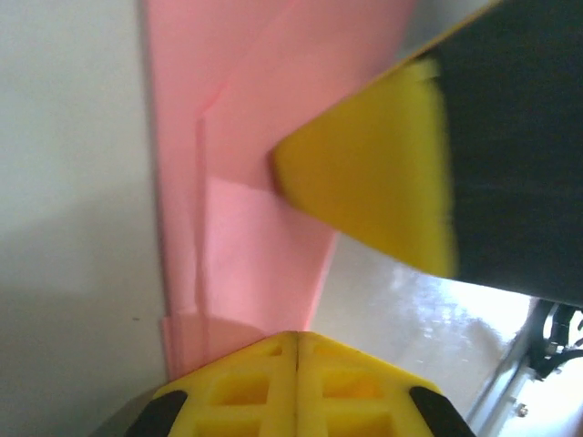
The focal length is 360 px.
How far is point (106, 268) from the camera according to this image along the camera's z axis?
6.3 cm

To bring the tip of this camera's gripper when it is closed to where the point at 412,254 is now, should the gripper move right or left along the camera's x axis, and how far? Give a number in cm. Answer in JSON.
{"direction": "right", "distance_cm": 1.8}

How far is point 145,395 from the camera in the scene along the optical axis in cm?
7.2

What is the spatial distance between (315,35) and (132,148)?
50 millimetres

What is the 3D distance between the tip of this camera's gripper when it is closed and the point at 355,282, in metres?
0.029

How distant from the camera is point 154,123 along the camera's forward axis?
0.064m

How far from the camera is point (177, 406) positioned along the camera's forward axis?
0.059 meters

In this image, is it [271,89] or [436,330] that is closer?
[271,89]

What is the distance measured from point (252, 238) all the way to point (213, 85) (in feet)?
0.111

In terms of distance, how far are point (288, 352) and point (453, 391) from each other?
14.5cm

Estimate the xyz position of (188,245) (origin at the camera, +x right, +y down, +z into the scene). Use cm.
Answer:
(-2.1, 0.6, 7.2)

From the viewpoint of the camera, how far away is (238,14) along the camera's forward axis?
0.070 metres

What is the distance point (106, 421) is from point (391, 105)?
7.6 centimetres

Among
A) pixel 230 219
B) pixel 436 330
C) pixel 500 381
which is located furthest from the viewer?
pixel 500 381

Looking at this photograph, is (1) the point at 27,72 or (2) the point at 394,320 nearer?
(1) the point at 27,72

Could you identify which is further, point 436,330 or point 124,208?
point 436,330

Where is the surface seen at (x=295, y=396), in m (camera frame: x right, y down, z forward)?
(0.001, 0.031, 0.062)

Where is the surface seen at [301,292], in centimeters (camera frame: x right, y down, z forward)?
(0.2, 2.0, 9.6)

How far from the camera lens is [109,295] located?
2.52 inches

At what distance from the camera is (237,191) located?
77 mm

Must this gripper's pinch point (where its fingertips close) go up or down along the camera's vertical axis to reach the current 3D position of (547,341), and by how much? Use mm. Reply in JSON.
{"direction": "down", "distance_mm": 59}

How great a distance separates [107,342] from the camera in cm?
6.5

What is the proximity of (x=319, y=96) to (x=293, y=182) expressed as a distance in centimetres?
2.5

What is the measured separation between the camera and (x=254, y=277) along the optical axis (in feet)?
0.277

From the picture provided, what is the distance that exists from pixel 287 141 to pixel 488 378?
0.218 metres

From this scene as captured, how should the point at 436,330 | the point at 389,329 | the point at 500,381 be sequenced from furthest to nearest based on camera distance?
the point at 500,381 > the point at 436,330 > the point at 389,329

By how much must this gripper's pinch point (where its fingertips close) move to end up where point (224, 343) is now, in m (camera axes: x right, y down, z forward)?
(-0.017, -0.006, -0.011)
